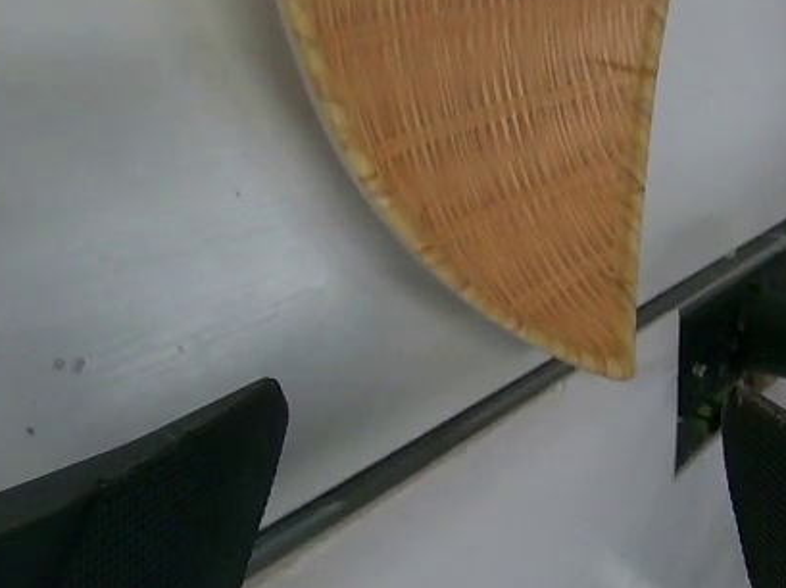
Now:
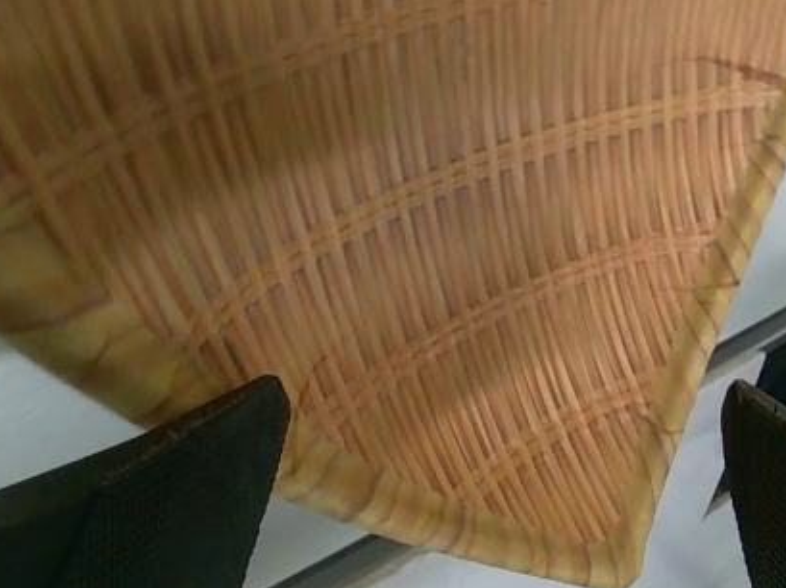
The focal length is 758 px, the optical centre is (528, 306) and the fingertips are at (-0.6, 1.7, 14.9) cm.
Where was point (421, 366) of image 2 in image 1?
[475, 232]
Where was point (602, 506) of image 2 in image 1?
[600, 331]
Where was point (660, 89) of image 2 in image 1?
[570, 79]
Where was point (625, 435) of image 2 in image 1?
[602, 289]
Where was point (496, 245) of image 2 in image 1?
[499, 167]
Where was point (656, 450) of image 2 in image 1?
[623, 294]
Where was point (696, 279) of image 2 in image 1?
[618, 191]
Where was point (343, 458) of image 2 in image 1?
[448, 261]
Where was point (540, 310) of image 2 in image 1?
[531, 210]
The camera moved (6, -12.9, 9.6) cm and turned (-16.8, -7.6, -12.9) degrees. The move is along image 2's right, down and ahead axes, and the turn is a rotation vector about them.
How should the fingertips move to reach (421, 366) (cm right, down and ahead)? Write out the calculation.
In image 1: (475, 232)
Lens distortion: small
Without the rotation = (475, 232) rotated by (16.8, 7.6, 12.9) degrees = (621, -4)
Parallax in y = -4 − 366 = -370 px
Pixels from centre = -4 − 306 = -310 px
Depth = (focal length × move down − pixels from centre × move ahead) ÷ parallax = (758 × (-12.9) − (-310) × 9.6) ÷ (-370) = (-9778.2 − (-2976)) ÷ (-370) = -6802.2 ÷ (-370) = 18.4 cm
Right of the camera = (x − centre x) × depth ÷ focal length = (421 − 528) × 18.4 ÷ 758 = -2.6 cm
Down from the camera = (y − centre y) × depth ÷ focal length = (366 − 306) × 18.4 ÷ 758 = 1.5 cm
Offset = (right, down, depth) − fingertips = (-2.6, 1.5, 18.4) − (-0.6, 1.7, 14.9) = (-2.0, -0.2, 3.5) cm
Between the fingers? no
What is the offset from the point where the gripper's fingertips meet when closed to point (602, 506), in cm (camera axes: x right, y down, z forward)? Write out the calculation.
In image 1: (600, 331)
Lens distortion: small
Without the rotation = (600, 331) rotated by (16.8, 7.6, 12.9) degrees = (725, 132)
Parallax in y = 132 − 506 = -374 px
Pixels from centre = 132 − 306 = -174 px
Depth = (focal length × move down − pixels from centre × move ahead) ÷ parallax = (758 × (-12.9) − (-174) × 9.6) ÷ (-374) = (-9778.2 − (-1670.4)) ÷ (-374) = -8107.8 ÷ (-374) = 21.7 cm
Right of the camera = (x − centre x) × depth ÷ focal length = (602 − 528) × 21.7 ÷ 758 = 2.1 cm
Down from the camera = (y − centre y) × depth ÷ focal length = (506 − 306) × 21.7 ÷ 758 = 5.7 cm
Offset = (right, down, depth) − fingertips = (2.1, 5.7, 21.7) − (-0.6, 1.7, 14.9) = (2.7, 4.0, 6.8) cm
Between the fingers? no
